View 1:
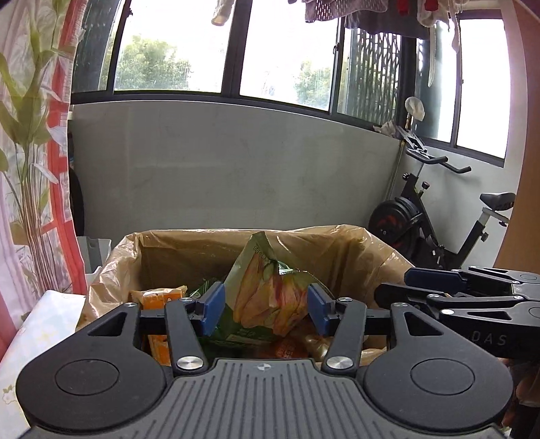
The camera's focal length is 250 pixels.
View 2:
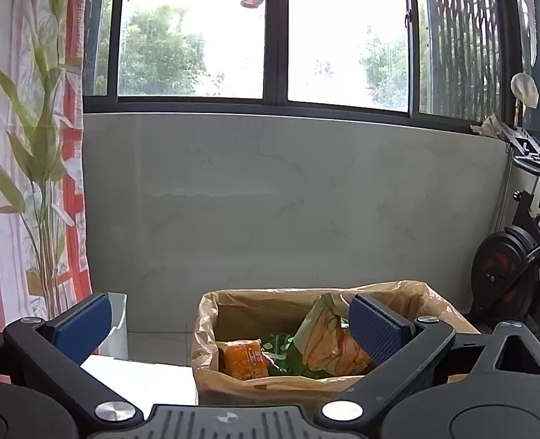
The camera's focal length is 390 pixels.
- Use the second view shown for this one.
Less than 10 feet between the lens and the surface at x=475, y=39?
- yes
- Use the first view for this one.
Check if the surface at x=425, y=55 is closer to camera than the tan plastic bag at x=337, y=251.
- no
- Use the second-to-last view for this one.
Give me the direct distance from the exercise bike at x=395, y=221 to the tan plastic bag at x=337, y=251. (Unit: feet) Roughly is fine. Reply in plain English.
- Going straight from the exercise bike at x=395, y=221 to the tan plastic bag at x=337, y=251 covers 5 feet.
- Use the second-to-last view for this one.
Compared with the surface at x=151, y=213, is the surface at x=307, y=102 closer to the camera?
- no
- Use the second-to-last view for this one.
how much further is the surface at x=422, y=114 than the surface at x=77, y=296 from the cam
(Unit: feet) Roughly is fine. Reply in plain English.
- The front-to-back separation from the surface at x=77, y=296 back to the surface at x=422, y=114 is 4 feet.
